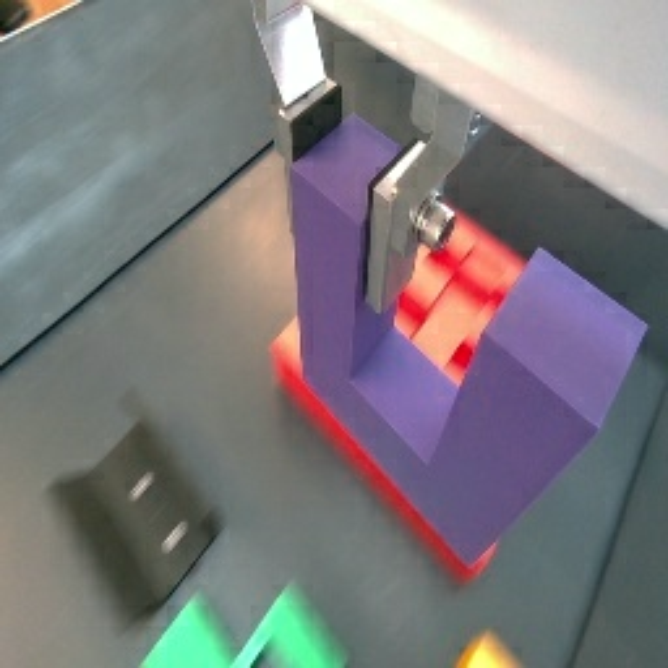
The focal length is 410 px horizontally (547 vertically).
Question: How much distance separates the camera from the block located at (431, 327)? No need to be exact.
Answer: ~41 centimeters

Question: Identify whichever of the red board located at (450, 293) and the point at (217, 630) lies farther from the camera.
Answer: the red board located at (450, 293)

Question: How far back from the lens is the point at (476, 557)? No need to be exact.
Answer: ~16 centimeters

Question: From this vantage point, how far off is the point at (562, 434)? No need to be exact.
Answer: ~10 centimeters

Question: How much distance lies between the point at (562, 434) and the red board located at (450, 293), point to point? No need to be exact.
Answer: ~35 centimeters

